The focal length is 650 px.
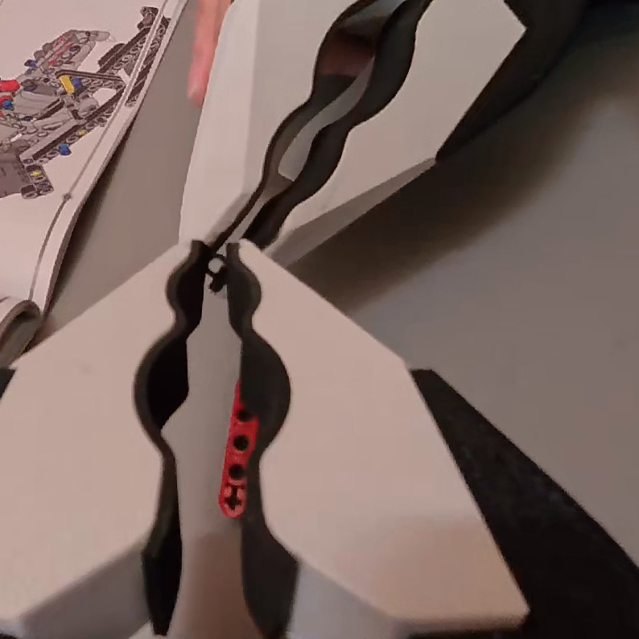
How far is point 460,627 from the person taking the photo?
0.067 m

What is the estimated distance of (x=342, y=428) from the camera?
3.47 inches

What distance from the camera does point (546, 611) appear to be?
7.0cm

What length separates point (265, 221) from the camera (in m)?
0.153
